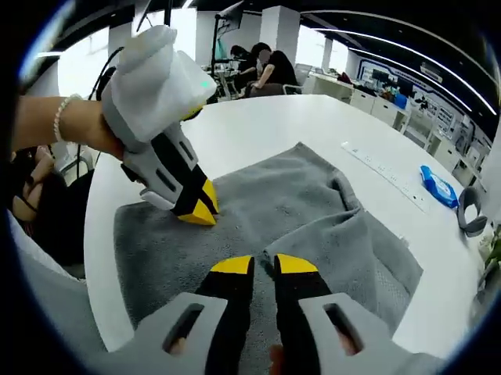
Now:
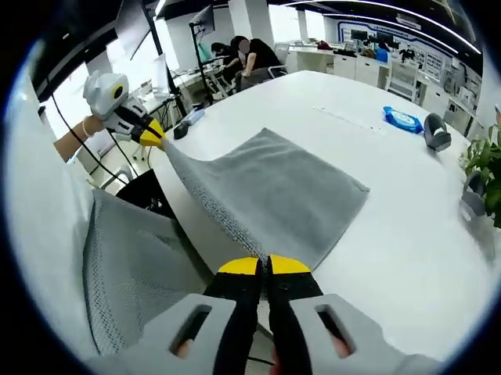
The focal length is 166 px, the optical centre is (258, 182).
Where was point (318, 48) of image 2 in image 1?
[338, 79]
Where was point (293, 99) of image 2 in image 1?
[314, 126]
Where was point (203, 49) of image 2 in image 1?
[220, 46]
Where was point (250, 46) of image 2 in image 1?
[271, 57]
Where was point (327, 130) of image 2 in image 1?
[364, 193]
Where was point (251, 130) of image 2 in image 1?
[240, 161]
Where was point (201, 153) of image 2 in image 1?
hidden
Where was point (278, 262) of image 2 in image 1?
on the gripper
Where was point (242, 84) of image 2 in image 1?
[251, 95]
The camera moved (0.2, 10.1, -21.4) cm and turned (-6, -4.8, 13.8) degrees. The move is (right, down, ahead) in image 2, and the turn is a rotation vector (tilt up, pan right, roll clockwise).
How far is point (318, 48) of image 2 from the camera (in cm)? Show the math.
Match in image 1: (338, 79)
Lens distortion: too large to triangulate
Estimated depth: about 259.6 cm
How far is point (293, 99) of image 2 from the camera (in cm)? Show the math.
Match in image 1: (314, 126)
Lens distortion: too large to triangulate
Estimated depth: about 64.0 cm
